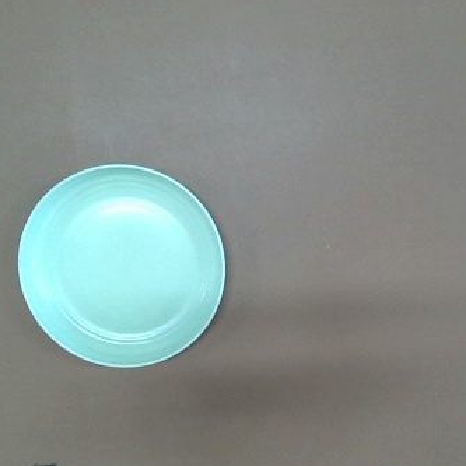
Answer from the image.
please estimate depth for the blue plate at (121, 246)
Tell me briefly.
In this image, the depth of the blue plate at (121, 246) is roughly 540 millimeters.
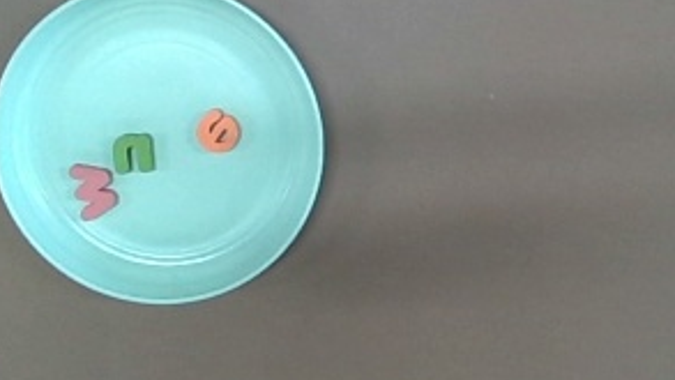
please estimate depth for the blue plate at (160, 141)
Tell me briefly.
In this image, the depth of the blue plate at (160, 141) is roughly 553 millimeters.
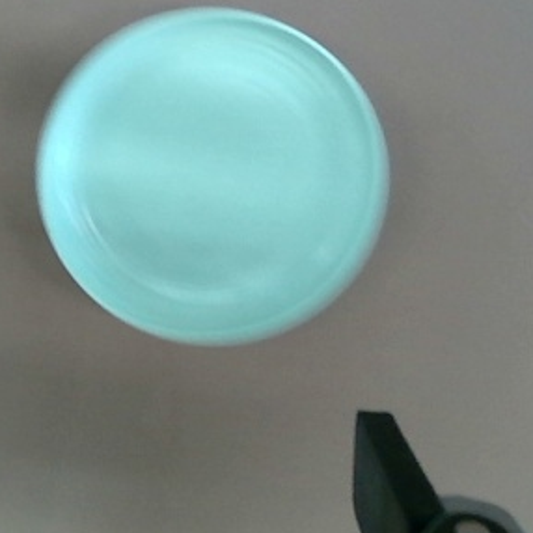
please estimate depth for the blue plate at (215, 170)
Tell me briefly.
In this image, the depth of the blue plate at (215, 170) is roughly 434 millimeters.
